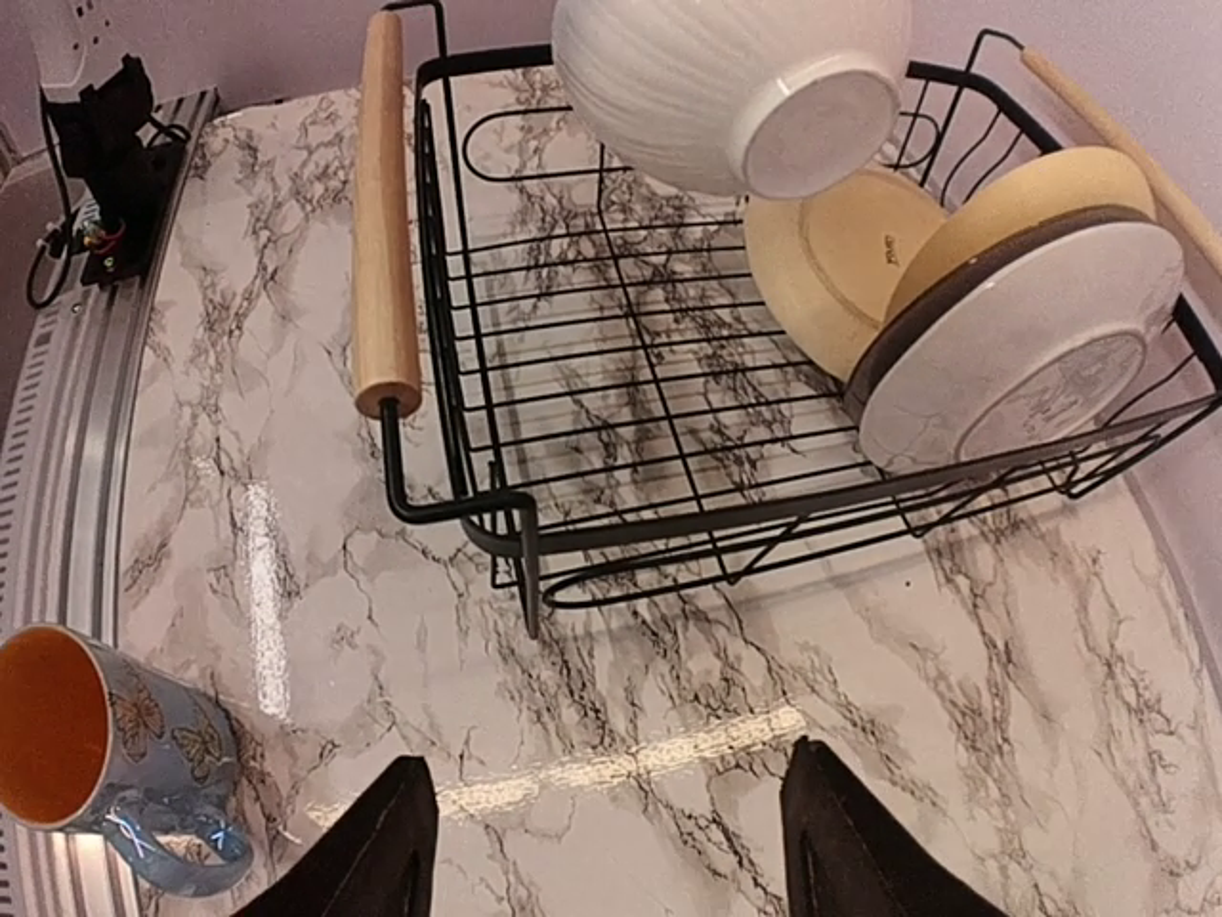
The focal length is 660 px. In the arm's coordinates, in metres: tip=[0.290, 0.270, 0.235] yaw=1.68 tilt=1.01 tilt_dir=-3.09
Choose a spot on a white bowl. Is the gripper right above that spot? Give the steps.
White bowl: pixel (722, 96)
Going straight down, the gripper lands at: (560, 803)
Gap right in the picture ≈ 0.029 m
Gap up in the picture ≈ 0.154 m
Picture right, in the arm's axes = (cos(yaw), sin(yaw)) = (cos(1.68), sin(1.68)) = (-0.109, 0.994)
Picture up, in the arm's axes = (-sin(yaw), cos(yaw)) = (-0.994, -0.109)
Move = gap right × picture right + gap up × picture up = 0.029 × (-0.109, 0.994) + 0.154 × (-0.994, -0.109) = (-0.156, 0.012) m
New position = tip + move = (0.290, 0.270) + (-0.156, 0.012) = (0.134, 0.282) m
Distance to move = √((-0.156)² + 0.012²) = 0.156 m
Lined up (within 0.02 m)? 0.156 ≥ 0.02, so no
